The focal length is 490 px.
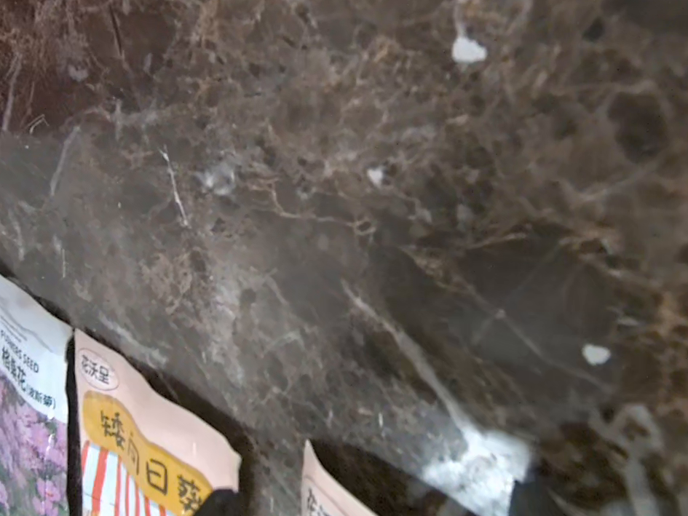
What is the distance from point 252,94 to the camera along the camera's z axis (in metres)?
0.128

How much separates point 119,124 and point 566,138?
0.149 metres

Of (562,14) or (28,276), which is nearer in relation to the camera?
(562,14)

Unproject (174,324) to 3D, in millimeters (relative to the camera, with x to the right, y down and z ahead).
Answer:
(-57, 21, 170)

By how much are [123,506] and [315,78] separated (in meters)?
0.185

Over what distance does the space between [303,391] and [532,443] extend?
0.202ft

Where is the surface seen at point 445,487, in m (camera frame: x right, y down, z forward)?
(0.023, 0.047, 0.109)

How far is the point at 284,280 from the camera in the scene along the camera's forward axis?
0.132 m

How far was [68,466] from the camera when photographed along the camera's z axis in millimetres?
247

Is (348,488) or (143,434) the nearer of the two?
(348,488)

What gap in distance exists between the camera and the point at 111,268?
0.192 meters

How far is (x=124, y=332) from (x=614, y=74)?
0.594 feet

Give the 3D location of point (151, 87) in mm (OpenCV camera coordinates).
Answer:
(-61, -51, 157)

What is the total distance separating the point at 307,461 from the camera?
0.439 feet

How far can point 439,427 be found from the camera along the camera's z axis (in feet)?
0.353

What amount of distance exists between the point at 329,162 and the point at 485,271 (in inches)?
1.75

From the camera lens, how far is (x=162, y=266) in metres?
0.169

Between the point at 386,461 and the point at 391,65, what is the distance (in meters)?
0.085

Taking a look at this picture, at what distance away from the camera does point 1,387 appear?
10.43 inches

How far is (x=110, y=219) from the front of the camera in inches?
7.37

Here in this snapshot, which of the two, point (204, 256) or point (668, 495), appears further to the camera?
point (204, 256)

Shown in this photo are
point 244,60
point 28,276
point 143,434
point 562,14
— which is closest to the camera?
point 562,14

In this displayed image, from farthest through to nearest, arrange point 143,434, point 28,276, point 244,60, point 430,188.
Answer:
1. point 28,276
2. point 143,434
3. point 244,60
4. point 430,188
